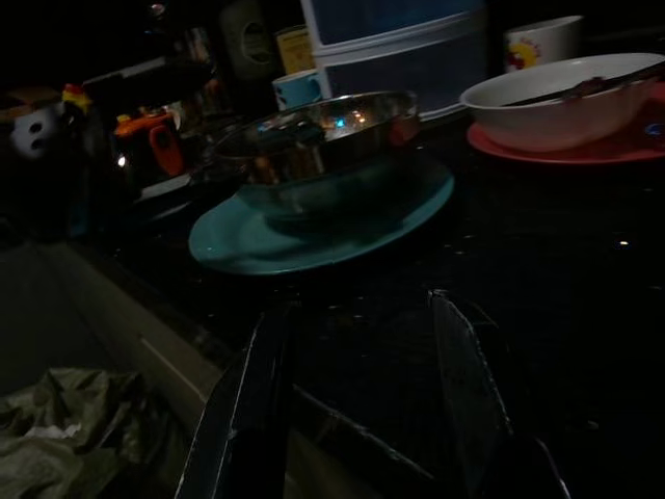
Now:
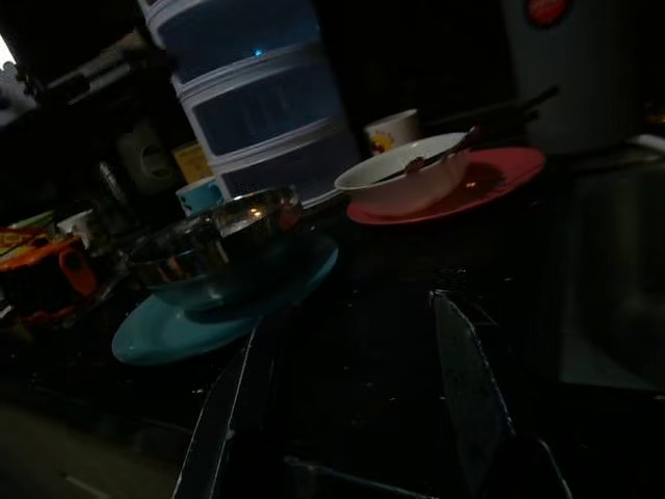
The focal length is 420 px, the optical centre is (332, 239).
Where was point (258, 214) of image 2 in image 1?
[363, 121]
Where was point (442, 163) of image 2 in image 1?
[620, 92]
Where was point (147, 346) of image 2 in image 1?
[221, 248]
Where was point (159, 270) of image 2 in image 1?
[244, 168]
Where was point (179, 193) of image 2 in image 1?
[275, 84]
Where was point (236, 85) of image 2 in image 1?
out of view
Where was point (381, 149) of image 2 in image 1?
[521, 63]
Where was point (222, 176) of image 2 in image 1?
[326, 69]
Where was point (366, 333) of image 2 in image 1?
[479, 297]
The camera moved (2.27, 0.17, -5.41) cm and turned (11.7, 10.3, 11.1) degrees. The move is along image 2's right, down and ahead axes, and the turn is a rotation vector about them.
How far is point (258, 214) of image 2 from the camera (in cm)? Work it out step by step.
Match in image 1: (363, 121)
Lens distortion: small
With the camera's turn undone = (363, 121) rotated by (-11.7, -10.3, -11.1) degrees = (273, 213)
Disparity in x = 273 - 258 = 15 px
Pixels from centre = 273 - 332 = -59 px
Depth = (focal length · move right - pixels from centre · move ahead) / disparity = (420 · 2.27 - (-59) · (-5.41)) / 15 = (953.4 - 319.19) / 15 = 634.21 / 15 = 42.3 cm
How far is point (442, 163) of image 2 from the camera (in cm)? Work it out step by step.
Match in image 1: (620, 92)
Lens distortion: small
With the camera's turn undone = (620, 92) rotated by (-11.7, -10.3, -11.1) degrees = (488, 154)
Disparity in x = 488 - 442 = 46 px
Pixels from centre = 488 - 332 = 156 px
Depth = (focal length · move right - pixels from centre · move ahead) / disparity = (420 · 2.27 - 156 · (-5.41)) / 46 = (953.4 - (-843.96)) / 46 = 1797.36 / 46 = 39.1 cm
